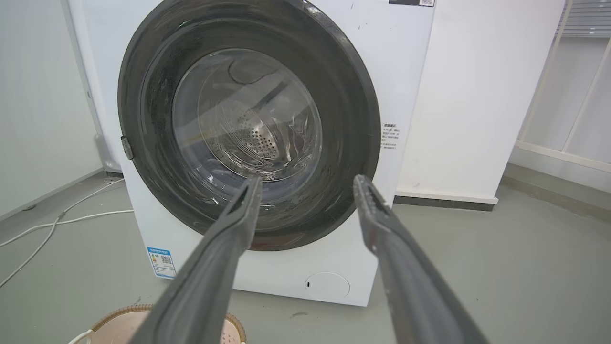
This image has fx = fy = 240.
**Determine the distance from pixel (x=308, y=89) to pixel (x=152, y=83). Use centimeters. Round it.**
28

**which one is more distant pixel (x=550, y=305) or pixel (x=152, y=83)**
pixel (x=550, y=305)

**Distance of pixel (x=528, y=173) from the lens (centimeters)? Round it.**
120

**Am I right that pixel (x=523, y=16) is closer to the camera than pixel (x=562, y=111), or not? Write 1 for yes and 0 for no.**
1

**Tell which is farther away: pixel (x=308, y=89) or pixel (x=480, y=182).**
pixel (x=480, y=182)

